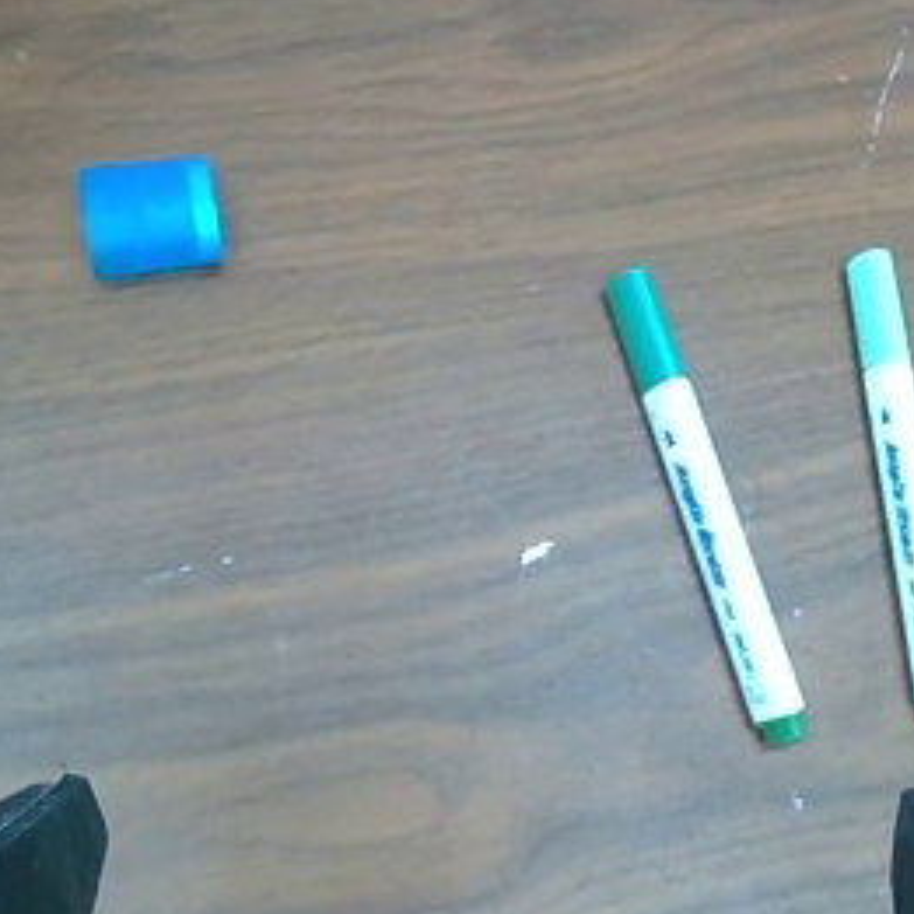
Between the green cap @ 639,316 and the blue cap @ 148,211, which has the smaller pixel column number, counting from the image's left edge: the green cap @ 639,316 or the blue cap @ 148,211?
the blue cap

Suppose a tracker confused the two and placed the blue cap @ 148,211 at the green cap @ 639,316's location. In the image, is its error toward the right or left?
right

